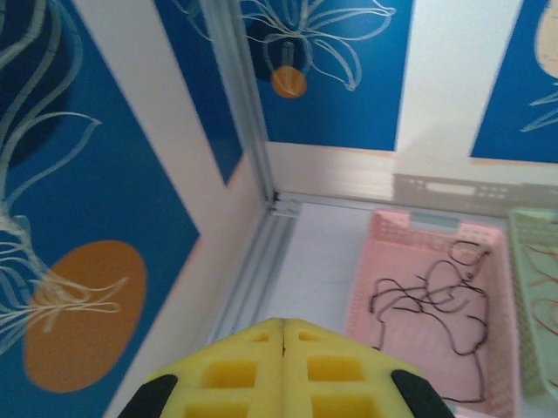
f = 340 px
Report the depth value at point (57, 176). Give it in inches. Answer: 12.1 inches from the camera.
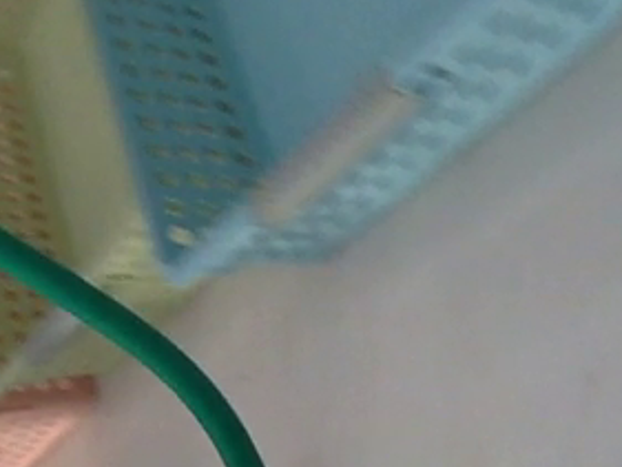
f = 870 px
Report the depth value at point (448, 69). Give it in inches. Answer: 11.0 inches from the camera.
